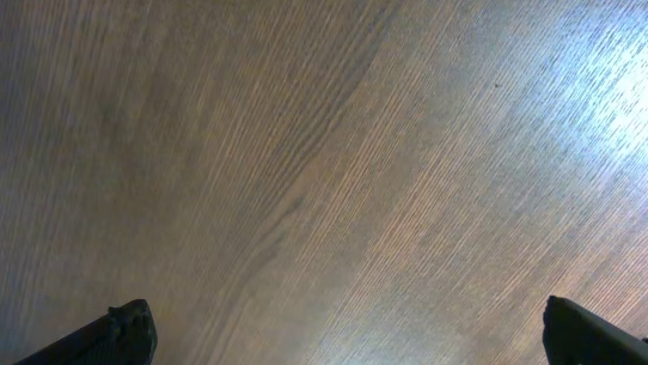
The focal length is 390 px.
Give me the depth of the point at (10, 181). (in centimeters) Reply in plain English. The range from the camera to the point at (10, 181) is 31.6 centimeters.
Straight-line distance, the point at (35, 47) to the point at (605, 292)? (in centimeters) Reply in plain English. Measured point to point, the point at (35, 47) and the point at (605, 292) are 47.4 centimeters apart.
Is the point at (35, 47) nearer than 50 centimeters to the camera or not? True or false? True.
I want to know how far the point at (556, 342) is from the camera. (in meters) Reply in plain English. Relative to the camera, the point at (556, 342) sits at a depth of 0.085 meters.
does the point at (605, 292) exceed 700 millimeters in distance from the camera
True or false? False.
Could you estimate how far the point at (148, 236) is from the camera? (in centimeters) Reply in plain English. The estimated depth of the point at (148, 236) from the camera is 32.4 centimeters.
